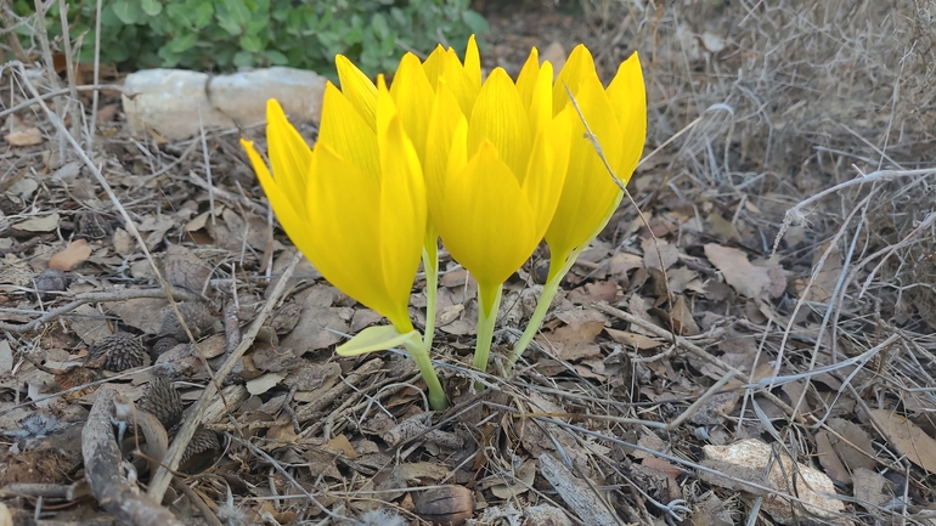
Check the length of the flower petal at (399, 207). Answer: 0.065 m
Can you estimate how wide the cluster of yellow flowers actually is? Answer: 0.102 m
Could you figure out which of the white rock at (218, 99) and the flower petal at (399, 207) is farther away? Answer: The white rock
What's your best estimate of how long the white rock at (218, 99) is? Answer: 0.118 m
